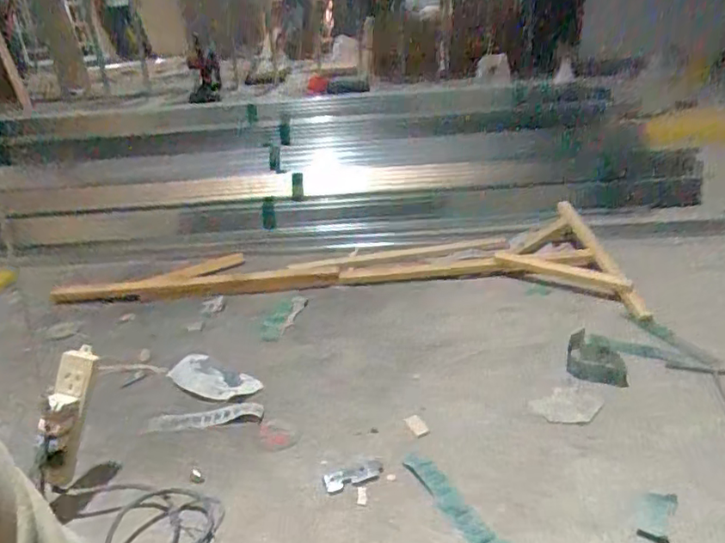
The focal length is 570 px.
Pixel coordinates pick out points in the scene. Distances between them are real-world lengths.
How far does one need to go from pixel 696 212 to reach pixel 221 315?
1.526 metres

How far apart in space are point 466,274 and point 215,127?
120.1cm

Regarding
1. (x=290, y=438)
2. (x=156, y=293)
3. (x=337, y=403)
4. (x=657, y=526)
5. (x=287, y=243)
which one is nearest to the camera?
(x=657, y=526)

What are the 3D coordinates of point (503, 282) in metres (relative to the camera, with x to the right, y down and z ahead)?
(0.369, 0.028, 1.498)

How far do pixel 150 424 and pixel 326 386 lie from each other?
0.347 metres

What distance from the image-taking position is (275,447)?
1008 millimetres

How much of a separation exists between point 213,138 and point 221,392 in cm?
135.4

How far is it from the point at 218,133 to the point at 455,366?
1468mm

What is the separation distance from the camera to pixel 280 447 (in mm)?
1009

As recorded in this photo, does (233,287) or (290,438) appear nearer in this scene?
(290,438)

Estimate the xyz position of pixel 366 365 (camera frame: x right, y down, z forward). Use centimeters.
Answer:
(0.9, 20.4, 123.9)

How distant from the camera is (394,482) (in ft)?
2.972

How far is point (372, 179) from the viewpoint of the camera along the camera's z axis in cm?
212.1

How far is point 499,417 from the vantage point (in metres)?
1.014

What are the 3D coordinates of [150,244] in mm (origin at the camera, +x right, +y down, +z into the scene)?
(-664, -85, 1792)

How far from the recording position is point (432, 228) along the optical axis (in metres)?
1.910

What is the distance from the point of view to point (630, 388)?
1.066 metres

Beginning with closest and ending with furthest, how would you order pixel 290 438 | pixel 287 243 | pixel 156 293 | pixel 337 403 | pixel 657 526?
pixel 657 526
pixel 290 438
pixel 337 403
pixel 156 293
pixel 287 243

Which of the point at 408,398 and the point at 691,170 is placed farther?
the point at 691,170

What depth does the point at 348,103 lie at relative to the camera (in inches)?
97.05

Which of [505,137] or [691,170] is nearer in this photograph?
[691,170]

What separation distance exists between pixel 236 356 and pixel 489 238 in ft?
2.771

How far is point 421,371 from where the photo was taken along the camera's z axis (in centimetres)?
117.9
